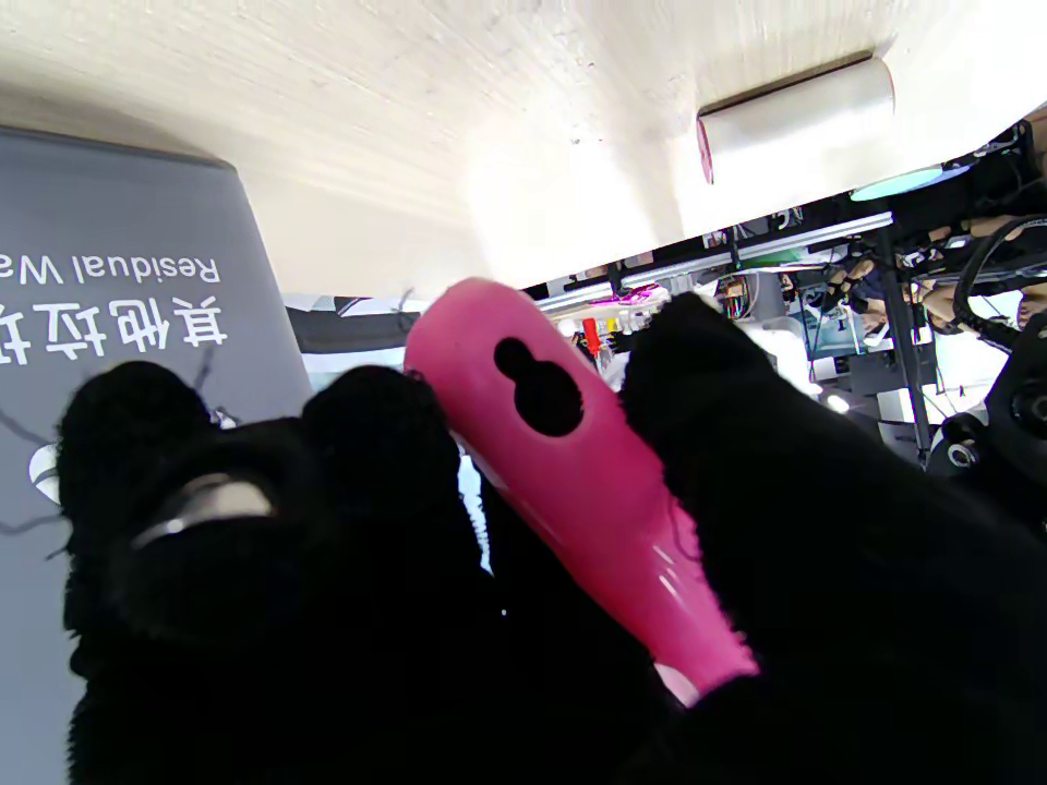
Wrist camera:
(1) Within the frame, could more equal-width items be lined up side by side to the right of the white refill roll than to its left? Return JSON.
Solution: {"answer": "no"}
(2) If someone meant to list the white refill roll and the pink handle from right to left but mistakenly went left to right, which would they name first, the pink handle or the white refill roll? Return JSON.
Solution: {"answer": "the pink handle"}
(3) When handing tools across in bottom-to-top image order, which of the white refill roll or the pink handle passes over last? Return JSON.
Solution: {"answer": "the white refill roll"}
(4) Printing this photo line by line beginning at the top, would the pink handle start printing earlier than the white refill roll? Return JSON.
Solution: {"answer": "no"}
